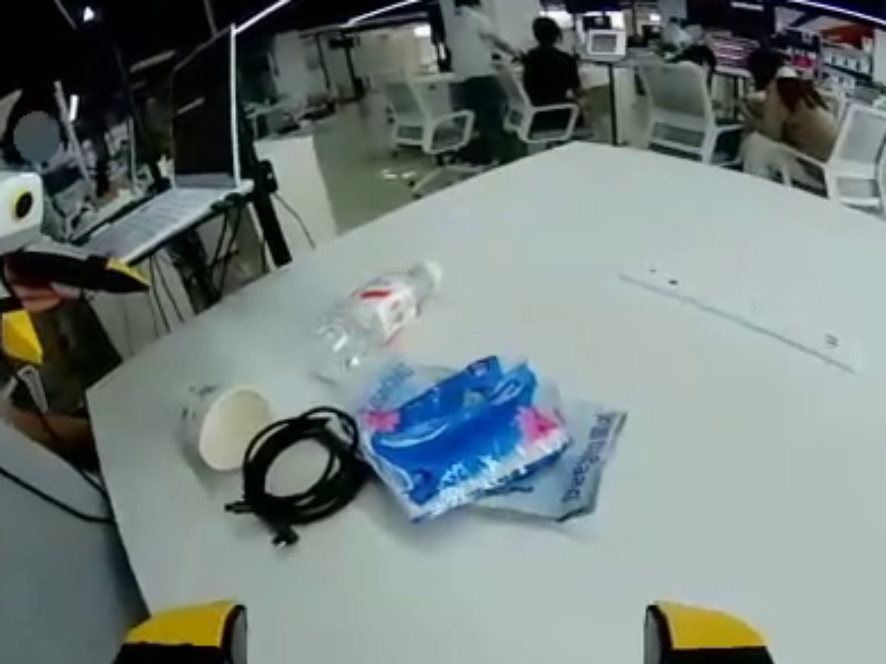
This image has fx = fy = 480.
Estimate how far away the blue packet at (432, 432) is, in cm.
34.6
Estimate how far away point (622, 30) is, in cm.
257.4
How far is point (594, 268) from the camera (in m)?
0.538
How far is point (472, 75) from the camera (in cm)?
285.9
